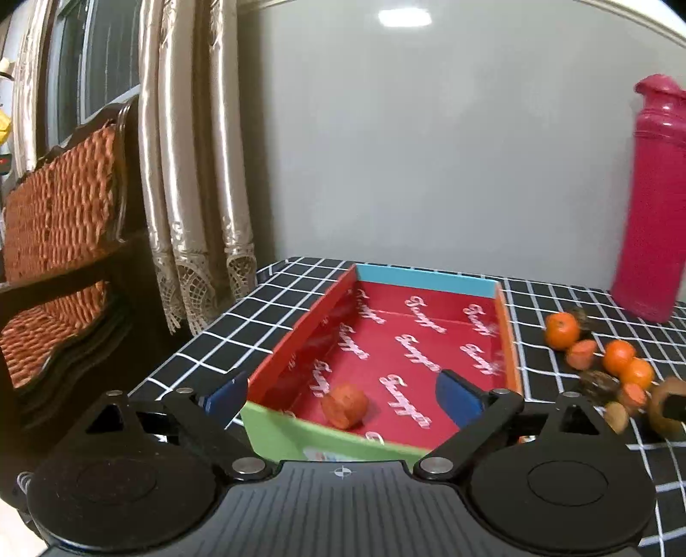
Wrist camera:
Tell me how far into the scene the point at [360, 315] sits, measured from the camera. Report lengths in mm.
Approx. 374 millimeters.
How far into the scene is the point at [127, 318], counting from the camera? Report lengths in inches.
Approx. 23 inches.
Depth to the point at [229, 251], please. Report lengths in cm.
Approx. 58 centimeters.
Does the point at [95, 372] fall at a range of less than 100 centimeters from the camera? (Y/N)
Y.
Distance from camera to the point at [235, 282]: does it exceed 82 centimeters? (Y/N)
N.
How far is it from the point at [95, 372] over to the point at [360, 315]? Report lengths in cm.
Approx. 55 centimeters.
